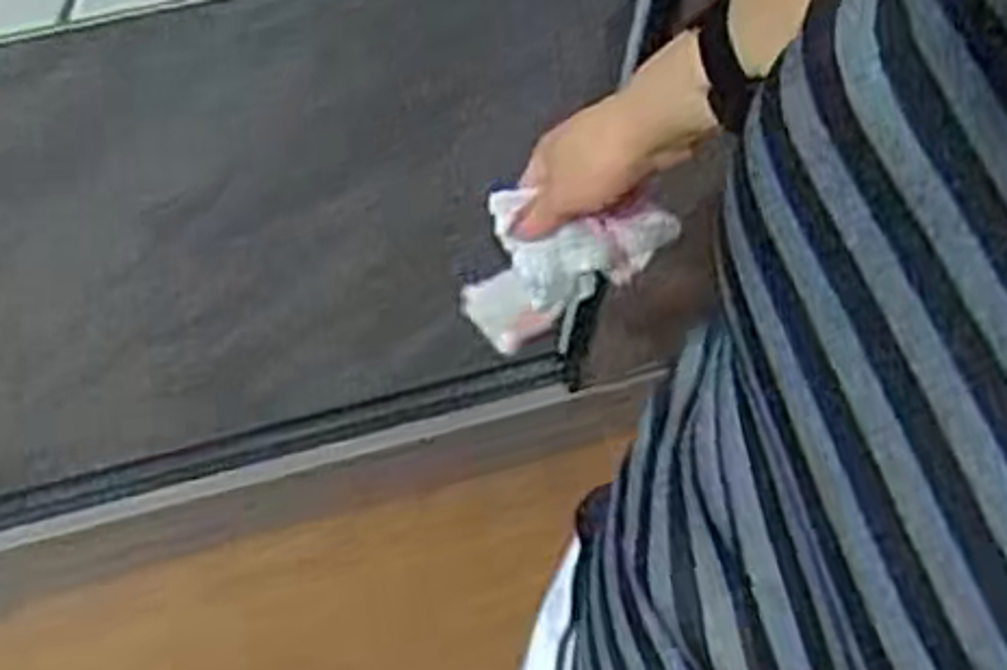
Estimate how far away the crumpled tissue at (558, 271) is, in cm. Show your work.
Edge pixels: (470, 321), (656, 203)
Real span ≈ 13.8 cm
Span in the image = √((656 − 470)² + (321 − 203)²) = 220 px
Focal length ≈ 1280 px
Depth = focal length × real span / span in the image = 1280 × 13.8 / 220 = 80.3 cm
